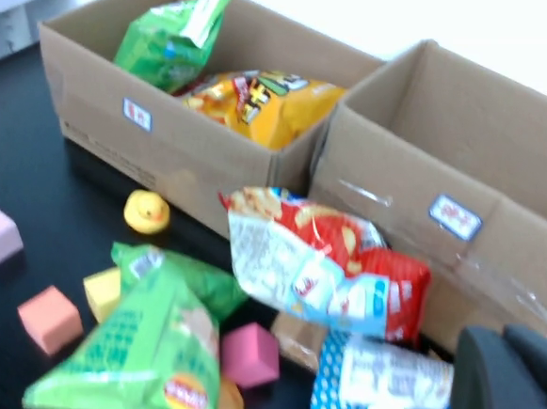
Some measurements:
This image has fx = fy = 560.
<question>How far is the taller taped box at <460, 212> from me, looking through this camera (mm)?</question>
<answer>407 mm</answer>
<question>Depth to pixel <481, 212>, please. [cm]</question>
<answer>39.7 cm</answer>
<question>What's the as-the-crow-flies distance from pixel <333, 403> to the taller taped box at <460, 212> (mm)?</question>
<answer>163 mm</answer>
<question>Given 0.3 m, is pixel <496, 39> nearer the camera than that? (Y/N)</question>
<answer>N</answer>
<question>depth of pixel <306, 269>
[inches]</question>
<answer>16.1 in</answer>
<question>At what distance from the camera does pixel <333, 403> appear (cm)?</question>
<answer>40.1 cm</answer>
